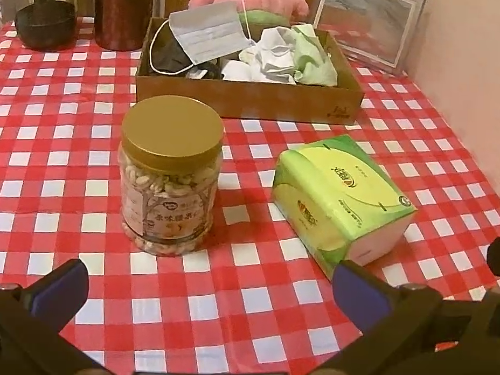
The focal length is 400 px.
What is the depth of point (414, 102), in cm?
67.9
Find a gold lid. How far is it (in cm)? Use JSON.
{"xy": [168, 133], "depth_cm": 34.7}
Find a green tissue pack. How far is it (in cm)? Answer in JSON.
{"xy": [336, 198], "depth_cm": 37.2}
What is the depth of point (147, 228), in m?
0.39
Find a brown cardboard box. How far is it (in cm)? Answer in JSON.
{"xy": [231, 98], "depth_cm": 56.3}
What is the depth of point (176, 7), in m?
0.83
